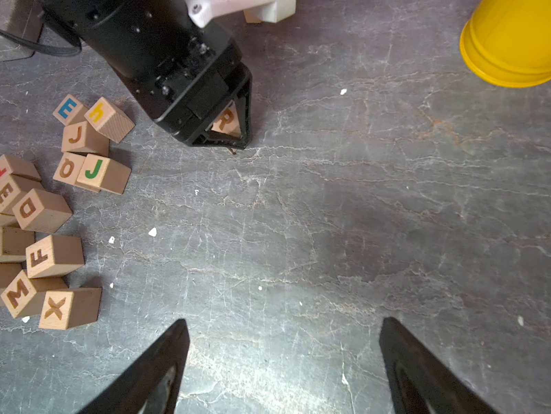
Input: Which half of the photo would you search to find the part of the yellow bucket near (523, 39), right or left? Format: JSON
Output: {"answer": "right"}
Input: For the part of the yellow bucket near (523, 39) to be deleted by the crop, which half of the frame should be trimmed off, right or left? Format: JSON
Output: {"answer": "right"}
